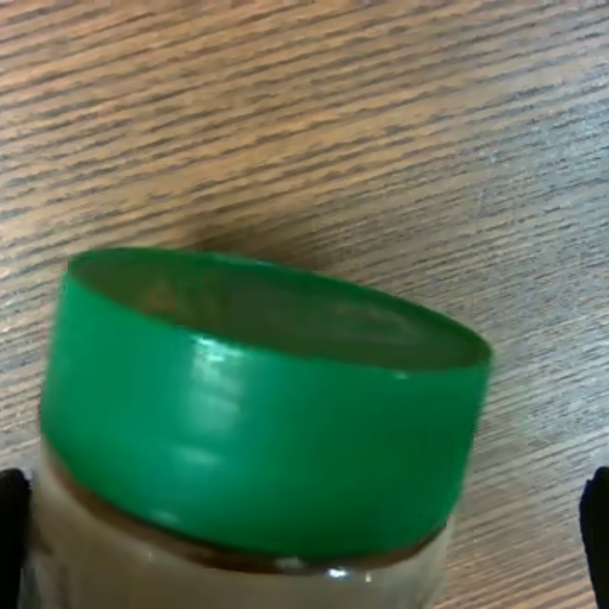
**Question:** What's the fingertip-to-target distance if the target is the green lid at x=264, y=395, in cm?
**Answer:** 3.4 cm

